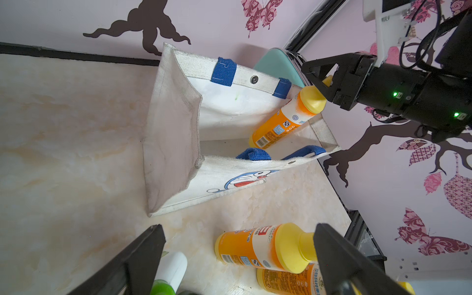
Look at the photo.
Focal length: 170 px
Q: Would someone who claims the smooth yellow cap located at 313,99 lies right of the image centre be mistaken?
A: No
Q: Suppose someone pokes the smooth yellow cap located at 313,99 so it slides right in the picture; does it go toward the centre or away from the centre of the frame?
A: Away from the centre
